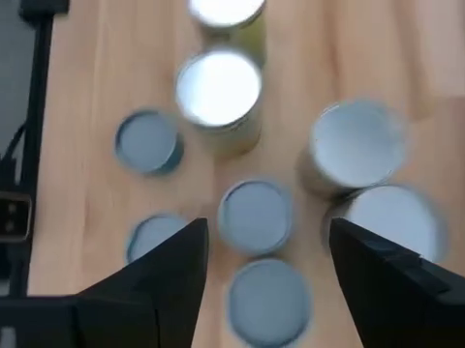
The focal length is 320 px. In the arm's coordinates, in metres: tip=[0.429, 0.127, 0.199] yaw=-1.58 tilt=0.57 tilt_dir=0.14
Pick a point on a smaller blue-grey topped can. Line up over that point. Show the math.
Smaller blue-grey topped can: at (255, 215)
Where the gripper would land: (275, 237)
Offset right in the image ≈ -0.017 m
Offset up in the image ≈ 0.018 m
Image right, in the arm's axes = (cos(yaw), sin(yaw)) = (cos(-1.58), sin(-1.58)) = (-0.009, -1.000)
Image up, in the arm's axes = (-sin(yaw), cos(yaw)) = (1.000, -0.009)
Move = offset right · image right + offset up · image up = -0.017 · (-0.009, -1.000) + 0.018 · (1.000, -0.009) = (0.018, 0.017) m
New position = tip + move = (0.429, 0.127) + (0.018, 0.017) = (0.447, 0.144) m
Distance to move = √(0.018² + 0.017²) = 0.025 m
Lined up to begin with (within 0.02 m)? 0.025 ≥ 0.02, so no
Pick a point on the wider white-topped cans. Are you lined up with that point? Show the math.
Wider white-topped cans: at (218, 88)
Where the gripper would land: (275, 237)
Offset right in the image ≈ -0.042 m
Offset up in the image ≈ 0.112 m
Image right, in the arm's axes = (cos(yaw), sin(yaw)) = (cos(-1.58), sin(-1.58)) = (-0.009, -1.000)
Image up, in the arm's axes = (-sin(yaw), cos(yaw)) = (1.000, -0.009)
Move = offset right · image right + offset up · image up = -0.042 · (-0.009, -1.000) + 0.112 · (1.000, -0.009) = (0.112, 0.041) m
New position = tip + move = (0.429, 0.127) + (0.112, 0.041) = (0.541, 0.168) m
Distance to move = √(0.112² + 0.041²) = 0.119 m
Lined up (within 0.02 m)? 0.119 ≥ 0.02, so no
